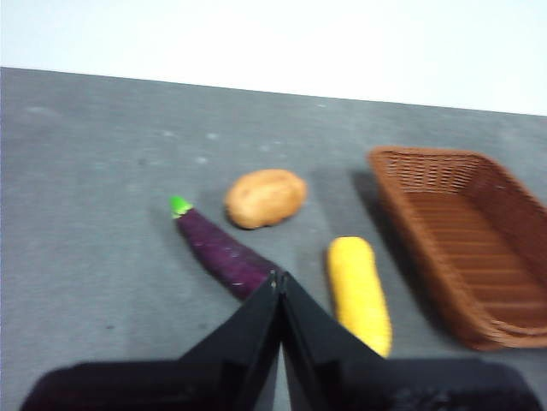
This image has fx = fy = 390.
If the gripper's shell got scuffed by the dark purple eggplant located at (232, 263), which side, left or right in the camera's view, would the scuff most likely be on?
Left

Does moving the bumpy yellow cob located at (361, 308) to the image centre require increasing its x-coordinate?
No

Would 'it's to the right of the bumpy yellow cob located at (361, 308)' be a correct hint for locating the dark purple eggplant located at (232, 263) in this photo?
No

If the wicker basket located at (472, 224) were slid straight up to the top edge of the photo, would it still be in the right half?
Yes

